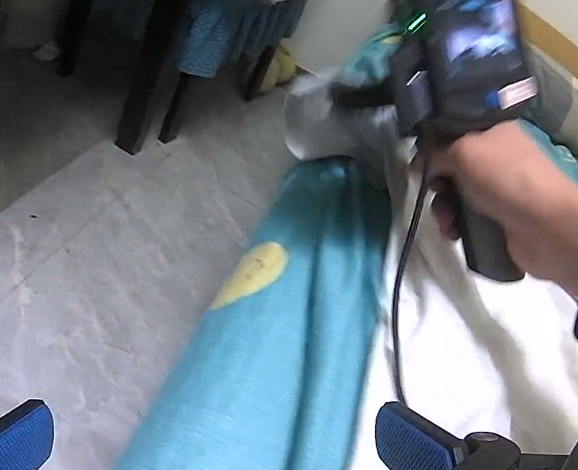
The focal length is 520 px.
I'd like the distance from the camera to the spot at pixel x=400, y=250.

Looks like 38.3 centimeters.

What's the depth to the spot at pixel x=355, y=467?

Looks like 24.2 centimeters.

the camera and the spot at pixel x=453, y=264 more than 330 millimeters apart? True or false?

True

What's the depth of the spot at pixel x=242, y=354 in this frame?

Maybe 30.0 centimeters.

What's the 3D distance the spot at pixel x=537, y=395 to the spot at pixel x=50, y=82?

They're about 115.9 centimeters apart.

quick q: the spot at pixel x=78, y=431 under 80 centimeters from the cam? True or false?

True

